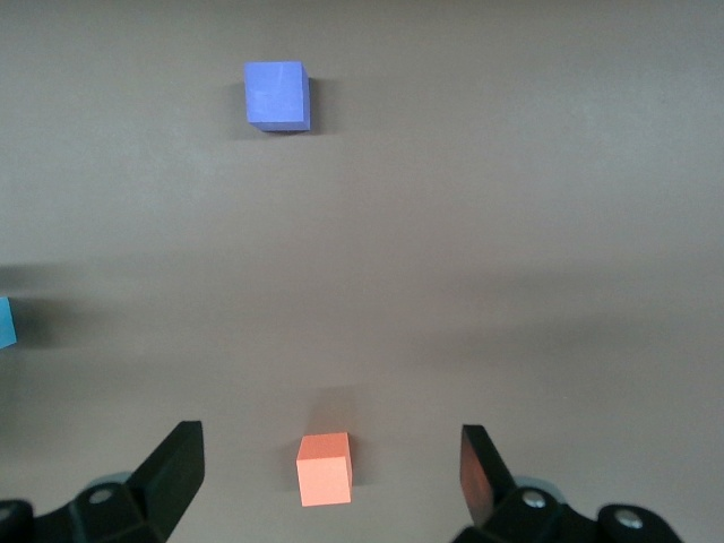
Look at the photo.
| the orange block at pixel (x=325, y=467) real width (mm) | 70 |
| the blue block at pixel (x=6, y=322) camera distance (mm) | 541 |
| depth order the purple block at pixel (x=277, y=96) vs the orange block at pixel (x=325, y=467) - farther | orange block |
